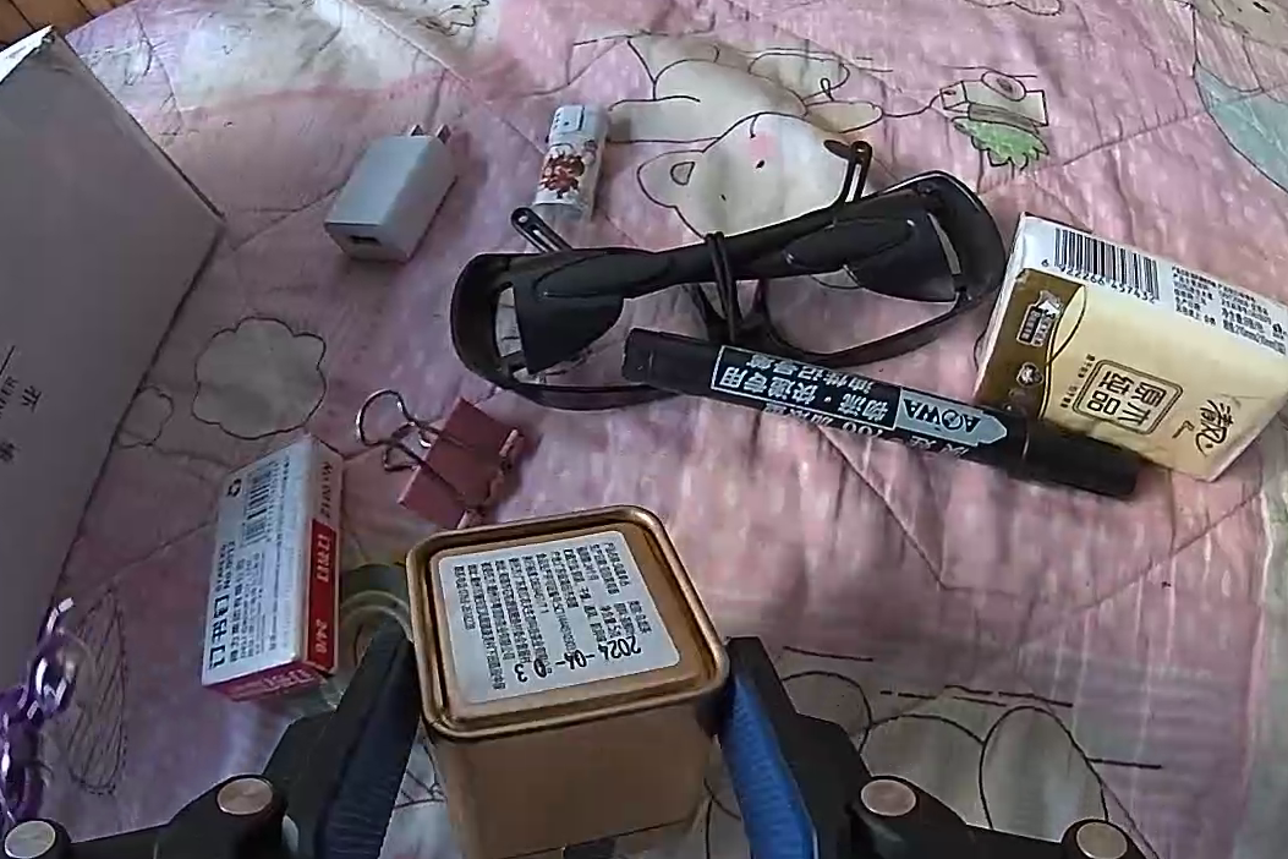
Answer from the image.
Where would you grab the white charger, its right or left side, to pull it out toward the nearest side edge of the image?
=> left
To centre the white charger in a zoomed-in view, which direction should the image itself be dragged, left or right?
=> right
